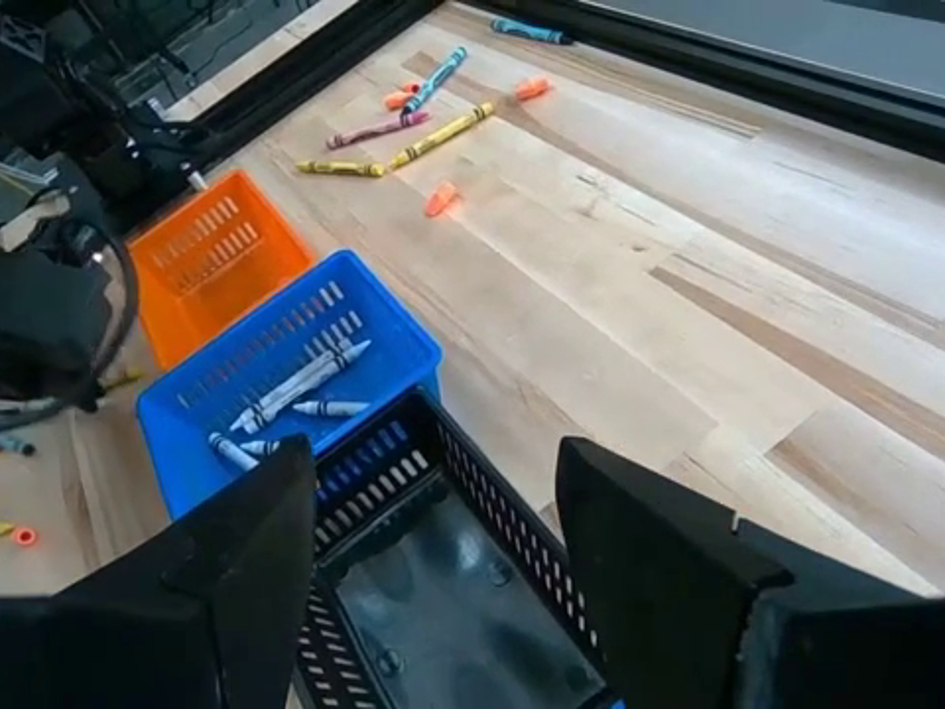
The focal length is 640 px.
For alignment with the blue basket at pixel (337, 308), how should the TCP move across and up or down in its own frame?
left 0.041 metres, down 0.055 metres

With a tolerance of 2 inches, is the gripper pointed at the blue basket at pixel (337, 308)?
no

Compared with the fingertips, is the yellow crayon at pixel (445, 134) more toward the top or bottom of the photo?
top

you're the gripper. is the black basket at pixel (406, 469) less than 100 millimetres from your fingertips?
no

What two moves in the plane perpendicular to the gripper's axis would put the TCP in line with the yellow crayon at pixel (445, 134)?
right 0.035 metres, up 0.041 metres

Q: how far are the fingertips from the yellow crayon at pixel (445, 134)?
0.433 metres

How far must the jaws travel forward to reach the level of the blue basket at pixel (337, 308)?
0.280 metres

